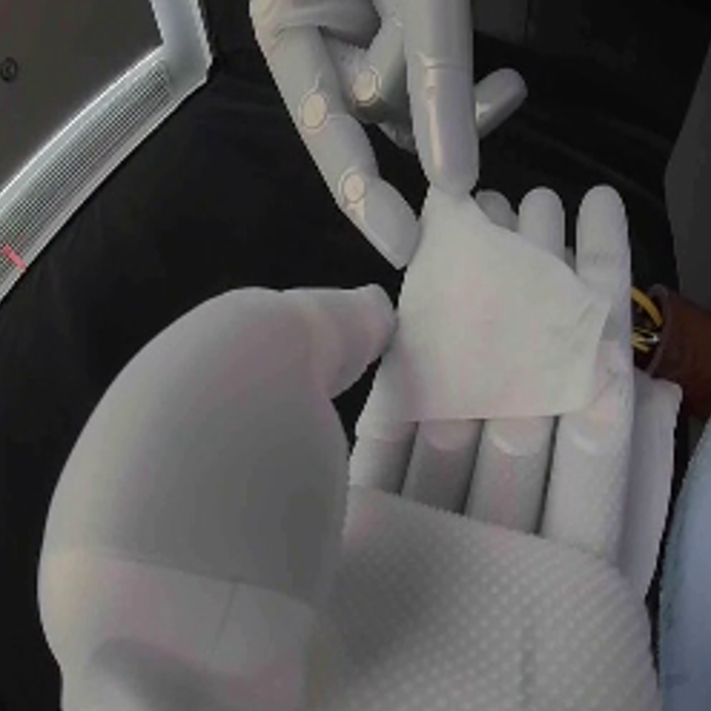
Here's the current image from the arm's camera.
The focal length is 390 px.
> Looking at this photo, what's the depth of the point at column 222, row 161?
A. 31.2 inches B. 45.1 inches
B. 45.1 inches
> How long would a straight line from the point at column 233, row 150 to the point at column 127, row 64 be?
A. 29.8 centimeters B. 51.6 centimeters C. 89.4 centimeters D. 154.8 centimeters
B. 51.6 centimeters
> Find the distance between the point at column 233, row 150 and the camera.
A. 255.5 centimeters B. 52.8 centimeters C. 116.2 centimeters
C. 116.2 centimeters
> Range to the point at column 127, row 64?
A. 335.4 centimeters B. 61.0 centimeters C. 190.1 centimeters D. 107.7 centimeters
D. 107.7 centimeters
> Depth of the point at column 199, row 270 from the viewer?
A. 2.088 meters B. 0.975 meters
B. 0.975 meters
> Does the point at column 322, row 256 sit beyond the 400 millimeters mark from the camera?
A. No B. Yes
B. Yes
